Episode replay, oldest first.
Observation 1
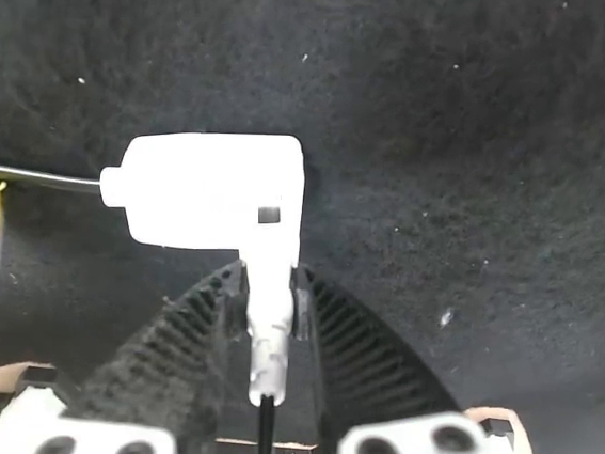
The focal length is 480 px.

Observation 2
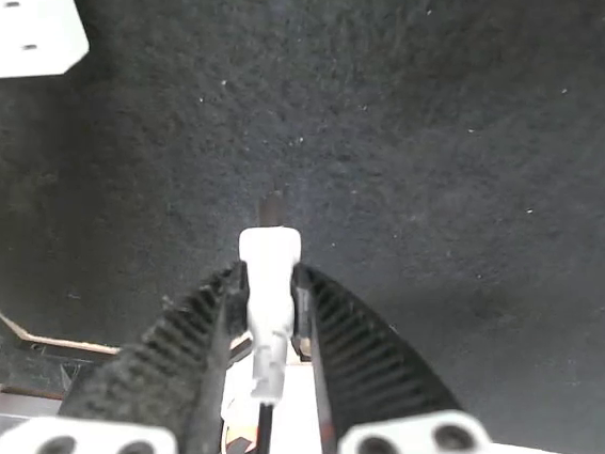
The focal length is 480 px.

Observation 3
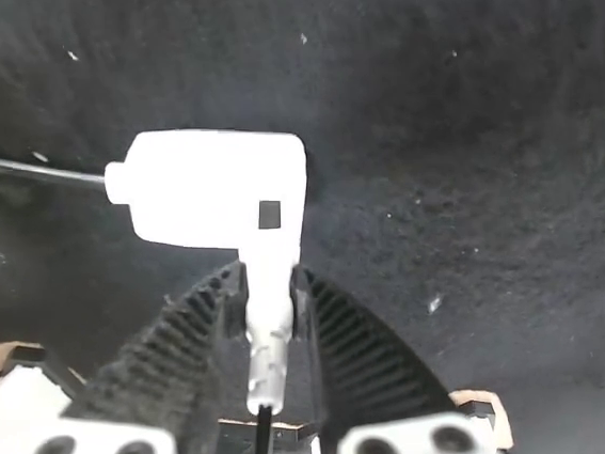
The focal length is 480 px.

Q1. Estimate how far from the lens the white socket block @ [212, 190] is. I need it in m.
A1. About 0.128m

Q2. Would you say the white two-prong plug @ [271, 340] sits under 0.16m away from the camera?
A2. Yes

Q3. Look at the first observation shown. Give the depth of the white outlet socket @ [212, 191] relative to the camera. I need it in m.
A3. About 0.129m

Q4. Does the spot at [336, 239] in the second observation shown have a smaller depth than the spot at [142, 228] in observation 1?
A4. No

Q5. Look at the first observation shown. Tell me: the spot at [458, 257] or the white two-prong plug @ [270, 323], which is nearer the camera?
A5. The white two-prong plug @ [270, 323]

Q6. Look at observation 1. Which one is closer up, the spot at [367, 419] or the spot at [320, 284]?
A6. The spot at [367, 419]

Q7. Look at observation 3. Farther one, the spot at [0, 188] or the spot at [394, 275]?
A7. The spot at [394, 275]

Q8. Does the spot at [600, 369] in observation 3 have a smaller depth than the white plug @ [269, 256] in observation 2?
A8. No

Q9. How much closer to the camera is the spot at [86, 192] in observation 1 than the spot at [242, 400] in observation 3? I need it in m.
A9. 0.092m

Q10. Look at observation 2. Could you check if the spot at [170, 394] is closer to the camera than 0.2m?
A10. Yes

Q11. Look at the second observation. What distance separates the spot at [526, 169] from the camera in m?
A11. About 0.180m

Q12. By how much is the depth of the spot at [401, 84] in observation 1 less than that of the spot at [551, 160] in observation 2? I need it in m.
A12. 0.049m

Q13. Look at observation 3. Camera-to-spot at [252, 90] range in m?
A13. About 0.129m

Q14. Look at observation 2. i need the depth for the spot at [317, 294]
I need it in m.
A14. About 0.119m

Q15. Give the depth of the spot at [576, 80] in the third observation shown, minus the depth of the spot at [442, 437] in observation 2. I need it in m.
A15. 0.052m

